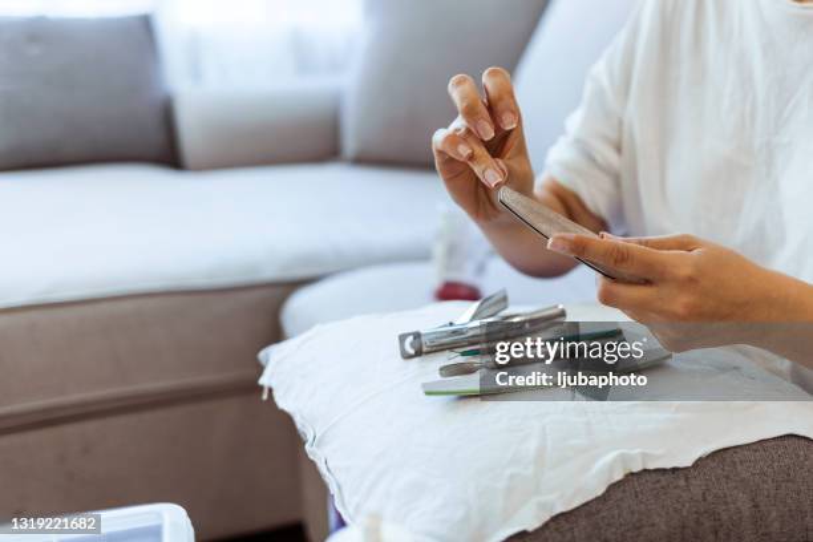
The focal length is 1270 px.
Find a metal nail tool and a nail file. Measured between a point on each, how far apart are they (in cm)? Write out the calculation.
Metal nail tool: pixel (480, 327), depth ≈ 105.1 cm
Nail file: pixel (553, 226), depth ≈ 99.1 cm
Offset across the image ≈ 9.7 cm
Depth offset = 105.1 - 99.1 = 6.0 cm
Total distance = √(offset across the image² + depth offset²) = √(9.7² + 6.0²) = 11.4 cm
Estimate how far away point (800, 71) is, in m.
1.120
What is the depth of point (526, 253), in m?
1.254
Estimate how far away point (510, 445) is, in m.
0.923
